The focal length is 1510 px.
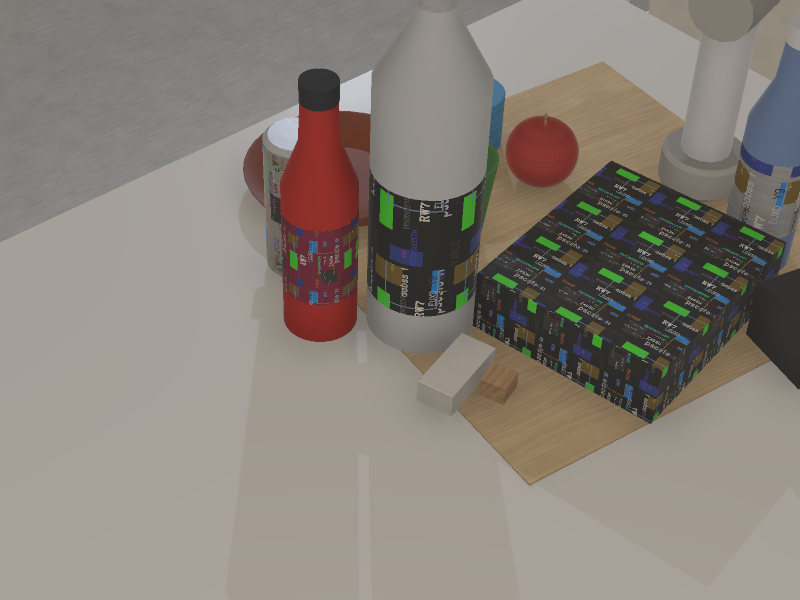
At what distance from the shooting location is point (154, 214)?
1.33m

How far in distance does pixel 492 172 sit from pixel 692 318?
20.9 cm

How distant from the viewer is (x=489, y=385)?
1160mm

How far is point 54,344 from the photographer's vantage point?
120.1 centimetres

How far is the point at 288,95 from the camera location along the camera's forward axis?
9.175 ft

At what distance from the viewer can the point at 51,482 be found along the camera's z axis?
3.592 ft

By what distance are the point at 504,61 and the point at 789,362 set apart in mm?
489

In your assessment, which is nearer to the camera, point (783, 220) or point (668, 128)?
point (783, 220)

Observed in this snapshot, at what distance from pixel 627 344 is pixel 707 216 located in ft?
0.58

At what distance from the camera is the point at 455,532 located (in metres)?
1.07

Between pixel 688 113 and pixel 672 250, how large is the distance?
0.18 m

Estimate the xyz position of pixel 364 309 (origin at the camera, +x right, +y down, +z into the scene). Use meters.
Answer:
(-0.029, 0.008, 1.241)

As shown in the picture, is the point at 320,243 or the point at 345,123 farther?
the point at 345,123

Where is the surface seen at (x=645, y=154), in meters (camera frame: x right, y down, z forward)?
(0.230, -0.136, 1.413)

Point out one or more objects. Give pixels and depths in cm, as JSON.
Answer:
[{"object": "box", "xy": [455, 374], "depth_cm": 115.6}]

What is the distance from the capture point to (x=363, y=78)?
1.49 metres

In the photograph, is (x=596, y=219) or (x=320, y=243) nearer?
(x=320, y=243)

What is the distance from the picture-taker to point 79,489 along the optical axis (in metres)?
1.09
